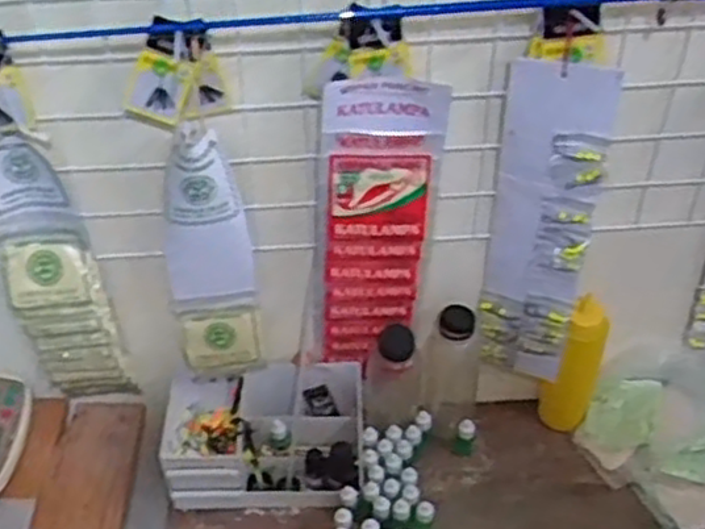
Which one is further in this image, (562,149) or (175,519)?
(175,519)

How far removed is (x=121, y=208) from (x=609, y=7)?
0.488 meters

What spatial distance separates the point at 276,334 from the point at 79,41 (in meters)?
0.395

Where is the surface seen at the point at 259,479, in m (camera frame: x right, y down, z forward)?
(-0.109, 0.254, 1.015)

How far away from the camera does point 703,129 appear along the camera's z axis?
853 millimetres

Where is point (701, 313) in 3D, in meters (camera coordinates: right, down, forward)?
(0.394, 0.056, 1.006)

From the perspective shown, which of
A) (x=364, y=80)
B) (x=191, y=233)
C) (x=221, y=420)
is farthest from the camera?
(x=221, y=420)

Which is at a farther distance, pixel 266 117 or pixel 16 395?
pixel 16 395

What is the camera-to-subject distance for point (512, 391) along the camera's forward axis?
1109 mm

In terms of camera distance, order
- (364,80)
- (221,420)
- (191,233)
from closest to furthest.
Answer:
(364,80) < (191,233) < (221,420)

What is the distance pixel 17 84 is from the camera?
767mm

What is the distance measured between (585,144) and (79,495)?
63.3cm

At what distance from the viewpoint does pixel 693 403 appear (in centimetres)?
102.9

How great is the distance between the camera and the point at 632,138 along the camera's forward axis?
85.3cm

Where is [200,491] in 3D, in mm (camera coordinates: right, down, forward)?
(-174, 259, 980)

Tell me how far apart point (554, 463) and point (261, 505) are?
353 millimetres

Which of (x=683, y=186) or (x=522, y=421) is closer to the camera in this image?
(x=683, y=186)

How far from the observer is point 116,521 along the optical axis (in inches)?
36.68

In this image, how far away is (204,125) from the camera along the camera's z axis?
2.684ft

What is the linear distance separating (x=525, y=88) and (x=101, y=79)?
0.389 meters

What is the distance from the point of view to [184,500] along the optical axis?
98.9cm

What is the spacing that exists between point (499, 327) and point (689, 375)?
267 mm

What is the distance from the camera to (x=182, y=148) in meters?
0.806
